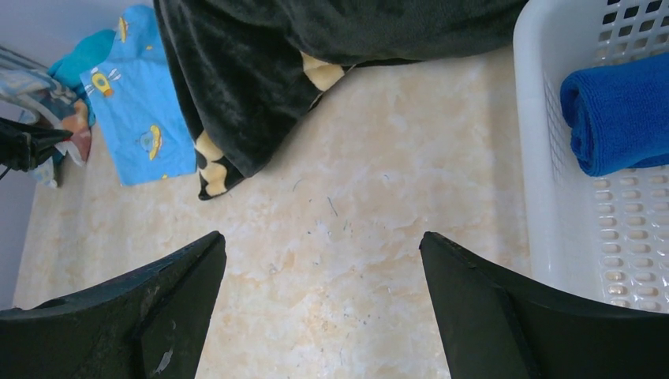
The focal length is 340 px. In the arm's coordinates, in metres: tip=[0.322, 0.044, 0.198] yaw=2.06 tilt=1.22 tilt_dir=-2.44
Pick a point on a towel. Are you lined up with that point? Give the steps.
Towel: at (614, 96)
Where the gripper would land if it went straight down: (428, 268)
Error right in the picture: about 0.135 m
Error up in the picture: about 0.087 m
Picture right, in the arm's axes = (cos(yaw), sin(yaw)) = (cos(2.06), sin(2.06)) = (-0.470, 0.883)
Picture up, in the arm's axes = (-sin(yaw), cos(yaw)) = (-0.883, -0.470)
Move = error right * picture right + error up * picture up = 0.135 * (-0.470, 0.883) + 0.087 * (-0.883, -0.470) = (-0.140, 0.078) m
New position = tip + move = (0.322, 0.044) + (-0.140, 0.078) = (0.182, 0.122) m
Length of the move = sqrt((-0.140)^2 + 0.078^2) = 0.160 m
Lined up (within 0.02 m)? 0.160 >= 0.02, so no
